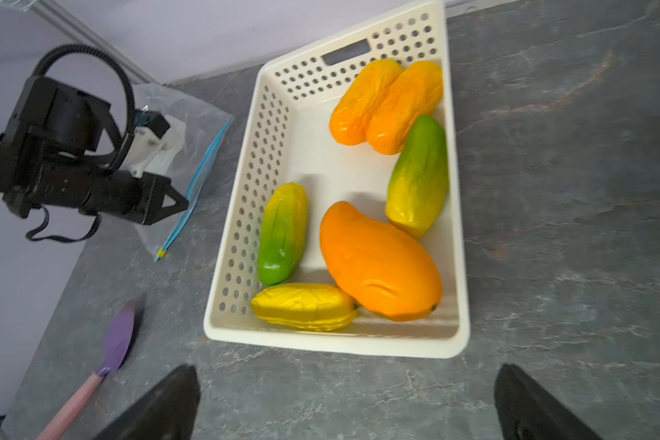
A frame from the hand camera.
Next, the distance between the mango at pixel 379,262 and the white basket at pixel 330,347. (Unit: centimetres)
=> 7.7 centimetres.
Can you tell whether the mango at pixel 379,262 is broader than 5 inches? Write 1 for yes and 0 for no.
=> 0
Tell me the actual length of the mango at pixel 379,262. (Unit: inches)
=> 5.3 inches.
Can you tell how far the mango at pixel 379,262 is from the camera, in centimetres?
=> 27.1 centimetres.
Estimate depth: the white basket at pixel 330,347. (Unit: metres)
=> 0.248 metres.
